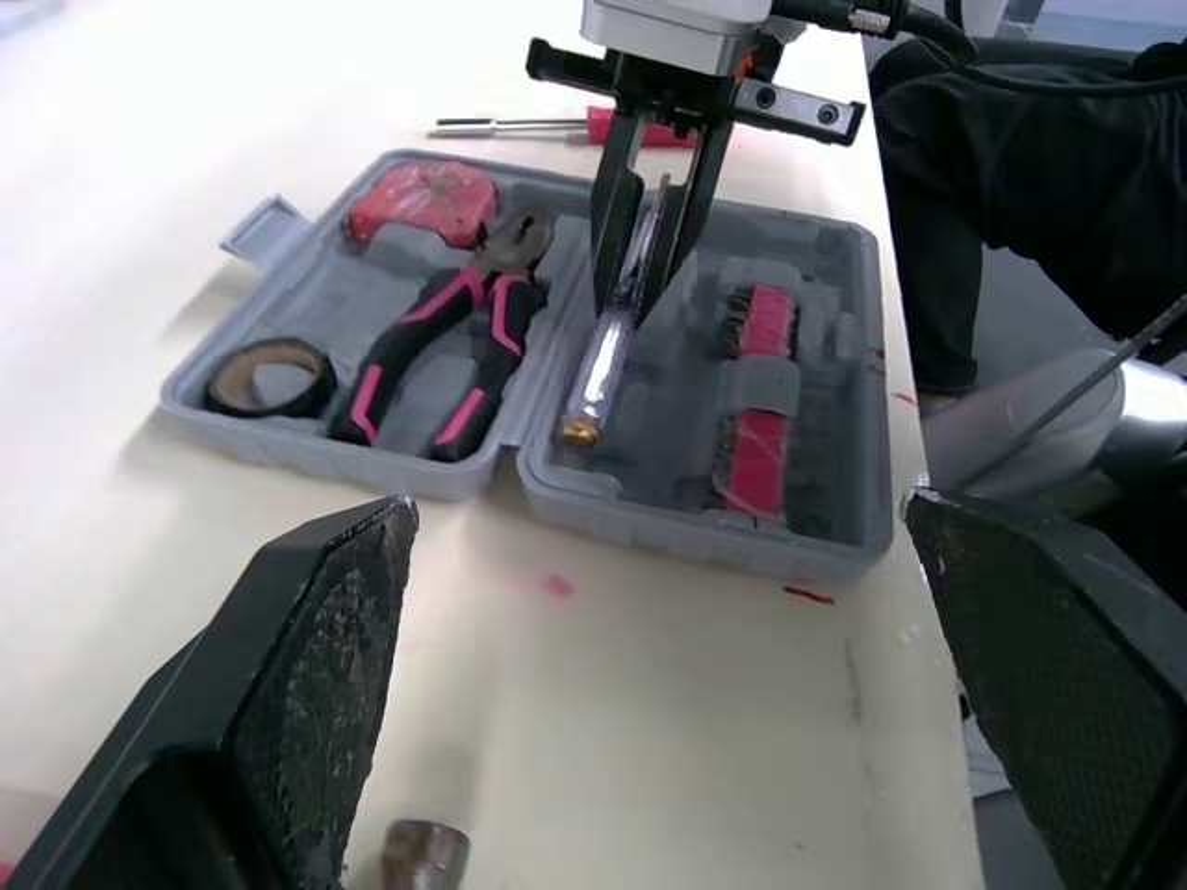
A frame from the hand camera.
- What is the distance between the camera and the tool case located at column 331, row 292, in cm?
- approx. 30.5 cm
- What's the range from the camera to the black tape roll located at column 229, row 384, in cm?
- approx. 25.8 cm
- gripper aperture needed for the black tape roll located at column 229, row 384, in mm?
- approx. 45 mm
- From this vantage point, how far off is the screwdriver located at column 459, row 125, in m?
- approx. 0.426 m
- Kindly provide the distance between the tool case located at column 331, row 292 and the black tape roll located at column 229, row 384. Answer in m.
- approx. 0.067 m
